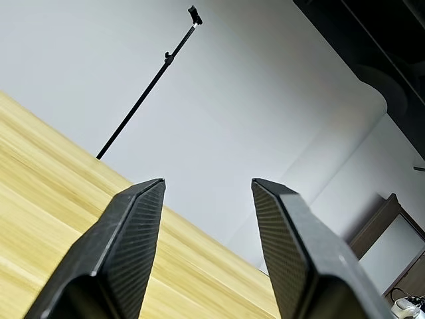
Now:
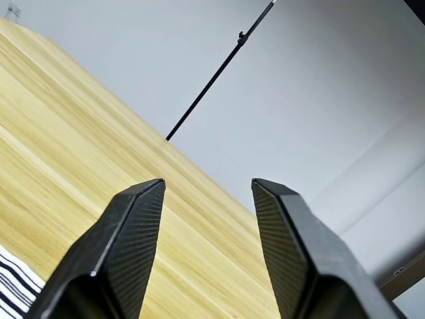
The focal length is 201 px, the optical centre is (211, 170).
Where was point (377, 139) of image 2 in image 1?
[306, 144]
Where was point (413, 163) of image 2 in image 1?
[337, 162]
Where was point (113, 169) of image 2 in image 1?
[14, 199]
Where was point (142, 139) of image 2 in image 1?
[62, 161]
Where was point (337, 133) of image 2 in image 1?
[274, 141]
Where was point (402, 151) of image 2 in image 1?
[327, 153]
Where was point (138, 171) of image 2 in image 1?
[49, 198]
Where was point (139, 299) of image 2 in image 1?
on the gripper
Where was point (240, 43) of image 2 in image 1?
[166, 63]
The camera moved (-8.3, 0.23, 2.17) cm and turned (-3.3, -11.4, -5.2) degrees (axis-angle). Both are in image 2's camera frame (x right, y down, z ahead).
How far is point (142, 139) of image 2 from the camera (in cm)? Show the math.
In image 1: (62, 161)
Lens distortion: small
With the camera's turn undone = (62, 161) rotated by (3.3, 11.4, 5.2) degrees = (118, 141)
Parallax in x = 118 − 142 = -24 px
Pixels from centre = 118 − 211 = -93 px
Depth = (focal length × move right − pixels from centre × move ahead) ÷ parallax = (201 × (-8.3) − (-93) × 2.17) ÷ (-24) = (-1668.3 − (-201.81)) ÷ (-24) = -1466.49 ÷ (-24) = 61.1 cm
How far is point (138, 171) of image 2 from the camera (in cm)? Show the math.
In image 1: (49, 198)
Lens distortion: small
With the camera's turn undone = (49, 198) rotated by (3.3, 11.4, 5.2) degrees = (106, 172)
Parallax in x = 106 − 138 = -32 px
Pixels from centre = 106 − 211 = -105 px
Depth = (focal length × move right − pixels from centre × move ahead) ÷ parallax = (201 × (-8.3) − (-105) × 2.17) ÷ (-32) = (-1668.3 − (-227.85)) ÷ (-32) = -1440.45 ÷ (-32) = 45.0 cm
